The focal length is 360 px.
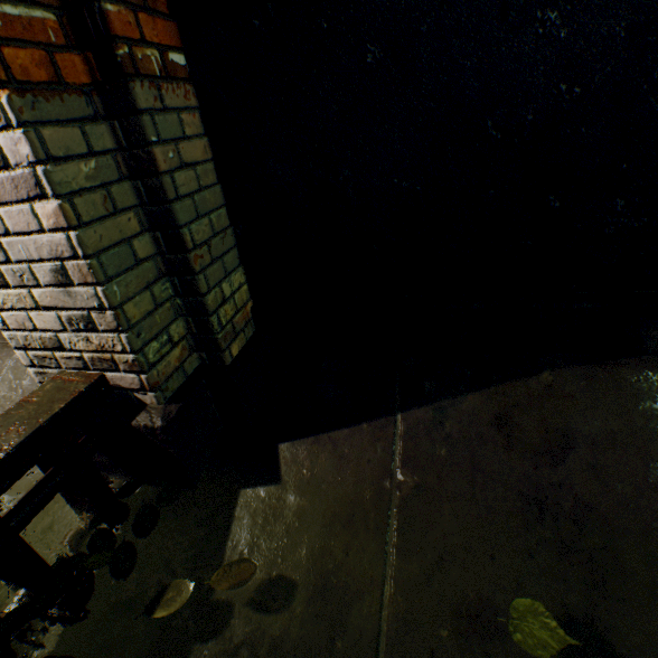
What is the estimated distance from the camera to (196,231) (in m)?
1.40

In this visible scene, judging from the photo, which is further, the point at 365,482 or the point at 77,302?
the point at 365,482

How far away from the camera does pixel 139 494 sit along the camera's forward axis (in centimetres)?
157

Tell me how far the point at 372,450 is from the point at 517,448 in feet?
1.81

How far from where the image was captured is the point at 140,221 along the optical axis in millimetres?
1324

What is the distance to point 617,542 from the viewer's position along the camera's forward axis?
1.16 meters

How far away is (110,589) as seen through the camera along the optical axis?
1.29m

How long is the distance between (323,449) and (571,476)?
35.9 inches

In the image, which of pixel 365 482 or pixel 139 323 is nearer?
pixel 139 323

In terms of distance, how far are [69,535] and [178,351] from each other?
2.73ft

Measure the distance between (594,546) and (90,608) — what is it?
171cm

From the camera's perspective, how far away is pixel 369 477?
1.43 metres

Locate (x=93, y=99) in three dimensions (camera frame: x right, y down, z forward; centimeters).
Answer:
(-76, -74, 113)

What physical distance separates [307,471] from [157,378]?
72 cm

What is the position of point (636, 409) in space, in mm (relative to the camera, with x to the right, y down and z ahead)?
(1129, 294, 1358)

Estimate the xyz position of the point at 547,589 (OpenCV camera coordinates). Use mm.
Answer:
(656, 784, 1104)

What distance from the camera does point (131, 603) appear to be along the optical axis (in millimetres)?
1238

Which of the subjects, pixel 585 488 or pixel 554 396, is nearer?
pixel 585 488

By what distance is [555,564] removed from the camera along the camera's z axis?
45.1 inches

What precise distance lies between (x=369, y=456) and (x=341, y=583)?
0.45 m

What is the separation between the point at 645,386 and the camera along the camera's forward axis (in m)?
1.38
